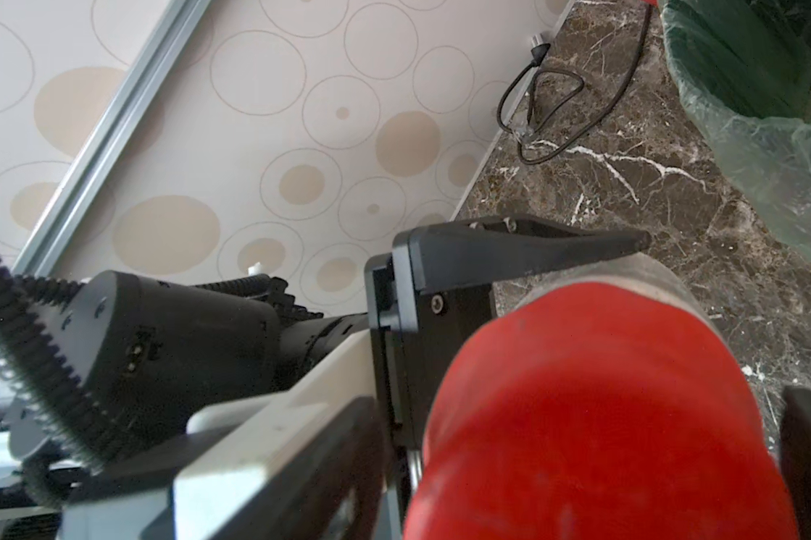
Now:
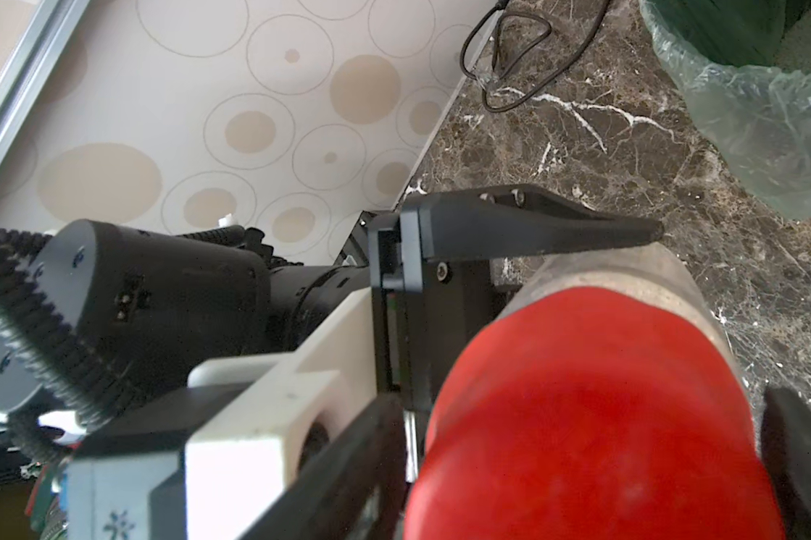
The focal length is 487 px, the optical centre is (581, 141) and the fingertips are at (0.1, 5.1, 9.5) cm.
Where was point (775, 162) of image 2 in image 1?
[802, 210]
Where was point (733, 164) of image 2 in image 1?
[763, 213]
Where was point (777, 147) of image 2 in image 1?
[802, 195]
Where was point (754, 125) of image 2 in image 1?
[780, 174]
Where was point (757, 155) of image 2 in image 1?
[784, 203]
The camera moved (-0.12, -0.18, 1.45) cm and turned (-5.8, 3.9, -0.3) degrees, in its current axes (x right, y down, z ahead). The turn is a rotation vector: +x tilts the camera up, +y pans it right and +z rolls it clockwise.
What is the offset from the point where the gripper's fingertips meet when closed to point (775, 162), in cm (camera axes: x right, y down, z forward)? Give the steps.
Match in image 1: (802, 210)
Lens distortion: small
Corrected for the turn = (802, 210) rotated by (5.8, -3.9, 0.3) degrees = (761, 160)
Parallax in x = 761 - 775 = -14 px
Pixels from centre = 761 - 581 = 180 px
Depth = (focal length × move right - pixels from centre × move ahead) / parallax = (487 × (-0.12) - 180 × 1.45) / (-14) = (-58.44 - 261) / (-14) = -319.44 / (-14) = 22.8 cm
Right of the camera = (x - centre x) × depth / focal length = (775 - 581) × 22.8 / 487 = 9.1 cm
Down from the camera = (y - centre y) × depth / focal length = (162 - 141) × 22.8 / 487 = 1.0 cm
Offset = (right, down, depth) - fingertips = (9.1, 1.0, 22.8) - (0.1, 5.1, 9.5) = (9.0, -4.1, 13.3) cm
Between the fingers? no
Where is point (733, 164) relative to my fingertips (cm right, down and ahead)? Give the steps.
Match in image 1: (763, 213)
Lens distortion: small, but non-square pixels can throw off triangulation
Depth ≈ 24.5 cm
Right of the camera = (x - centre x) × depth / focal length = (733 - 581) × 24.5 / 487 = 7.6 cm
Down from the camera = (y - centre y) × depth / focal length = (164 - 141) × 24.5 / 487 = 1.2 cm
Offset = (right, down, depth) - fingertips = (7.6, 1.2, 24.5) - (0.1, 5.1, 9.5) = (7.5, -3.9, 15.0) cm
Between the fingers? no
